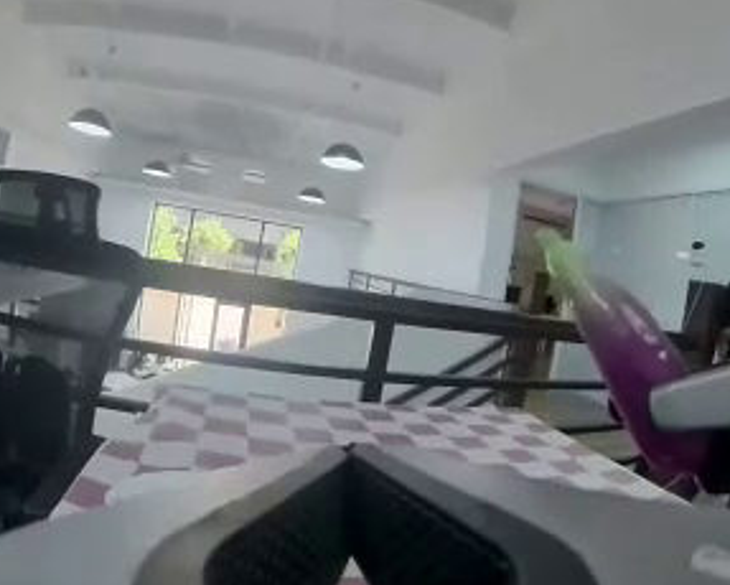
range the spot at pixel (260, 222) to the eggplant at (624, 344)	5.77 meters
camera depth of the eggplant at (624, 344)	0.20 meters
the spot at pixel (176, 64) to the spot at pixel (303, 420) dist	5.30 meters
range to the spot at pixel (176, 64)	4.24 meters
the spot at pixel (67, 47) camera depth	3.66 meters
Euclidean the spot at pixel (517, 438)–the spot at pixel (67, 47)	6.26 meters
